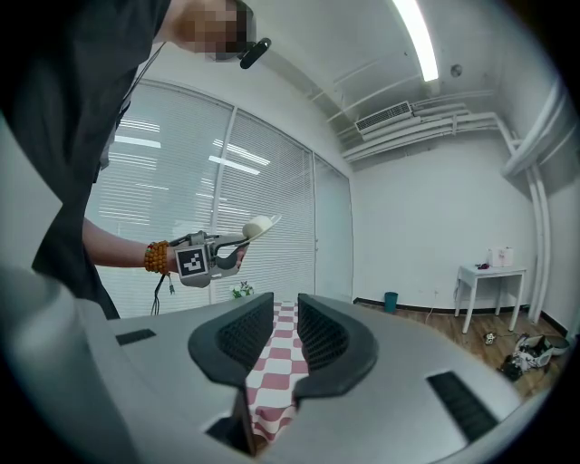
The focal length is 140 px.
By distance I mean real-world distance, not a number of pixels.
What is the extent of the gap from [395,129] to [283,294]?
9.124ft

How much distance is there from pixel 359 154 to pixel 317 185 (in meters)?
1.282

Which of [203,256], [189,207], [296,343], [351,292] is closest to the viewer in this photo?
[203,256]

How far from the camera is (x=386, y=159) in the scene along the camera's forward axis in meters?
2.122

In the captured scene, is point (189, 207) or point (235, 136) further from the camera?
point (235, 136)

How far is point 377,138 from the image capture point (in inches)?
70.77

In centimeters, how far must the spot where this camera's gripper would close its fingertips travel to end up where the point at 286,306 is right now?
91.1

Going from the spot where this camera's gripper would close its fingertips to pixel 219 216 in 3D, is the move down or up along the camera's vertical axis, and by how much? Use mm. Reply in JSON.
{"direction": "up", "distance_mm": 138}

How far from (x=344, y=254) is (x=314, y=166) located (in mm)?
1393

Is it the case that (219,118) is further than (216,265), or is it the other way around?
(219,118)

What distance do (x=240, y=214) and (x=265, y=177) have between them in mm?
429

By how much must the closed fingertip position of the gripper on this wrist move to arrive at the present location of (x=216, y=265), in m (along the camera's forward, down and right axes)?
(0.145, 0.021, -0.139)

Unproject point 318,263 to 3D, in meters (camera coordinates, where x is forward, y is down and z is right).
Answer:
(1.585, 0.419, 0.354)

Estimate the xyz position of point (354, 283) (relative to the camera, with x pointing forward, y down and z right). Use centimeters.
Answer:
(224.2, 99.7, 119.2)

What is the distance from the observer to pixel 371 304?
2090 millimetres

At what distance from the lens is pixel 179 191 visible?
29.12 inches

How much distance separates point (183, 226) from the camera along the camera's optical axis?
0.748 meters

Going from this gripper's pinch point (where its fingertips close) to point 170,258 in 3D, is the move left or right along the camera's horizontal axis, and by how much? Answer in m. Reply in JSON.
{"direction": "left", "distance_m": 0.205}

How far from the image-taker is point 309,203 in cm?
156.6

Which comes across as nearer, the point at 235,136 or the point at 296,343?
the point at 296,343

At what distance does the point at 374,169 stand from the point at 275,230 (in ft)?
7.836

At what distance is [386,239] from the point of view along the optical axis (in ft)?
6.722

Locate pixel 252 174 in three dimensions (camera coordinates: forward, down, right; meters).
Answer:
(1.106, -0.460, -0.312)

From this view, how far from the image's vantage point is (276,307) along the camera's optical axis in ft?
2.792

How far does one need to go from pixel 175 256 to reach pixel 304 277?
4.421 ft

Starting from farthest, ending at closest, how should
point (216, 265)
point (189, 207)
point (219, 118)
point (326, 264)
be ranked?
point (326, 264) → point (219, 118) → point (189, 207) → point (216, 265)

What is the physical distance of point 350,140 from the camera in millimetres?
2351
